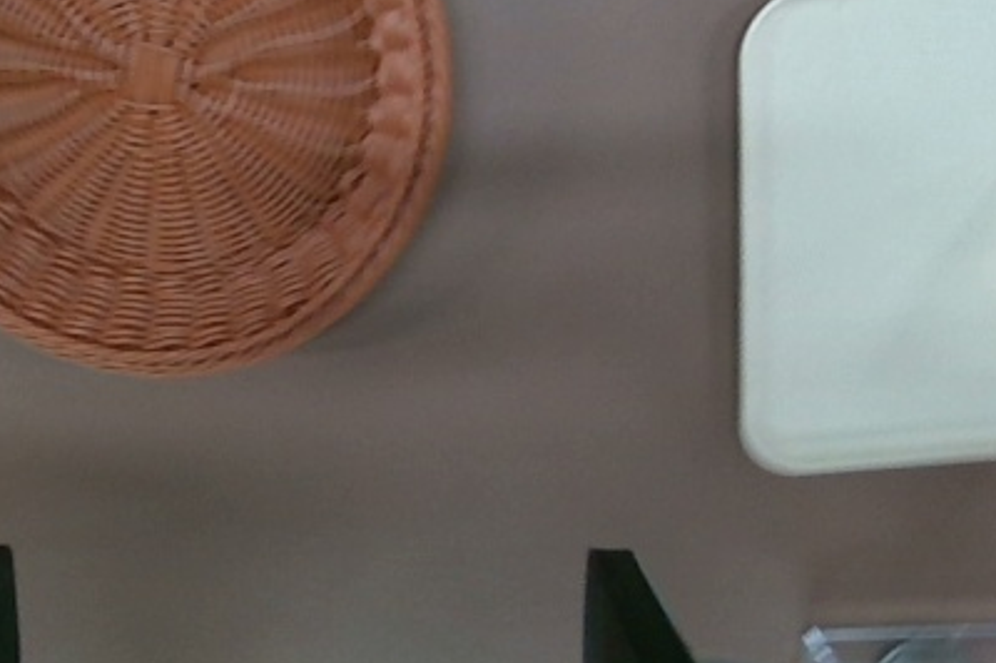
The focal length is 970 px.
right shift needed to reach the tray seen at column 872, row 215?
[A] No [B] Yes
[B] Yes
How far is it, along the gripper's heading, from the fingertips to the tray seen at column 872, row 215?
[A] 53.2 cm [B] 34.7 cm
[B] 34.7 cm
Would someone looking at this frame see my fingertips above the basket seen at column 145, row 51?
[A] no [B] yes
[A] no
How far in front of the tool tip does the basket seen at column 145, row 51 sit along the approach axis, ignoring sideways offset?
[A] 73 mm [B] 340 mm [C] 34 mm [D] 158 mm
[B] 340 mm
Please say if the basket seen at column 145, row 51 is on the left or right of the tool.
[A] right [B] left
[B] left
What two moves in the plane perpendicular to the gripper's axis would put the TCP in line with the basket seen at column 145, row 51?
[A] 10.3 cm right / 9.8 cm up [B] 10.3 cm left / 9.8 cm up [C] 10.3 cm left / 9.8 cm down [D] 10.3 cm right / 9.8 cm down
[B] 10.3 cm left / 9.8 cm up
